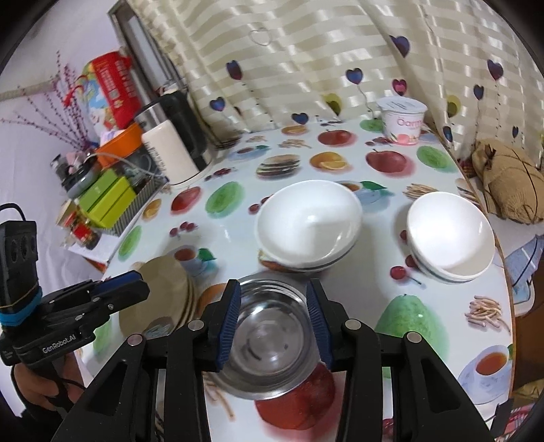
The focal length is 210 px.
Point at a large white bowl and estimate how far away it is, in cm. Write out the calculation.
Position in the image: (308, 223)
Edge pixels: (255, 224), (361, 224)
Apparent span = 361 - 255 = 106 px
Real span ~ 10.9 cm
Depth = focal length * real span / apparent span = 210 * 10.9 / 106 = 21.6 cm
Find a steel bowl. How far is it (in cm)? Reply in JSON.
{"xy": [274, 353], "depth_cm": 19.5}
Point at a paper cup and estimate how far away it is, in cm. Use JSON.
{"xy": [403, 114], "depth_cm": 30.2}
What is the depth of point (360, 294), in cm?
20.8
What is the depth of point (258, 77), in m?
0.43
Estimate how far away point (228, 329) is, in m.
0.08
